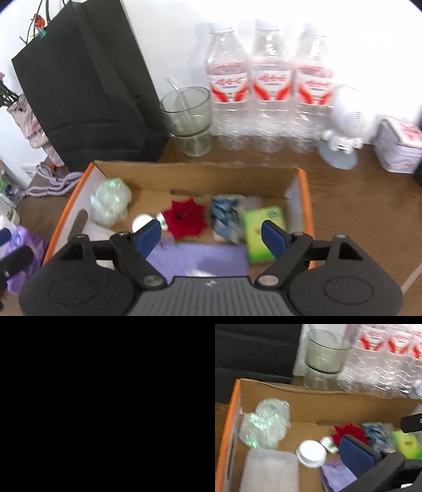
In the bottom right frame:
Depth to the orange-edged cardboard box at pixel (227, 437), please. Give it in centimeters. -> 23.9
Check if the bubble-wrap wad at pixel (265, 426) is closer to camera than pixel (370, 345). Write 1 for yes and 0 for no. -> 1
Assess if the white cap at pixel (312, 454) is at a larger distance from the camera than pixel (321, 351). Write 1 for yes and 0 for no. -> 0
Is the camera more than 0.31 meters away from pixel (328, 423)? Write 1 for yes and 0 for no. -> 1
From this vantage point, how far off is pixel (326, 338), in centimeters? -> 44.5
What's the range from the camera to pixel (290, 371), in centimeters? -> 36.8
